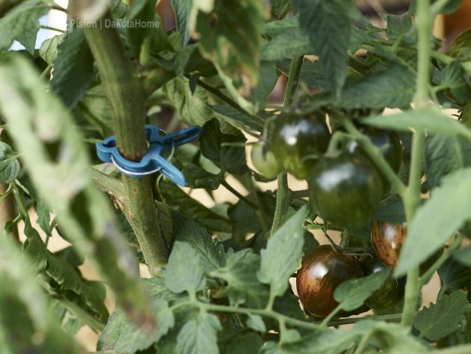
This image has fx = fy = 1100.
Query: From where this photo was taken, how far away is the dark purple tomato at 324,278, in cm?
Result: 57.7
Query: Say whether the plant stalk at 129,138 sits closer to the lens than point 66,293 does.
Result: yes
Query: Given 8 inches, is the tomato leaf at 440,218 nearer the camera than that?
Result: no
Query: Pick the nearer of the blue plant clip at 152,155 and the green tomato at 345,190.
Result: green tomato
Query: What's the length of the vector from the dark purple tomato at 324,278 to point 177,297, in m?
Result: 0.089
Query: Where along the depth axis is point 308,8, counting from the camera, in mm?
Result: 469
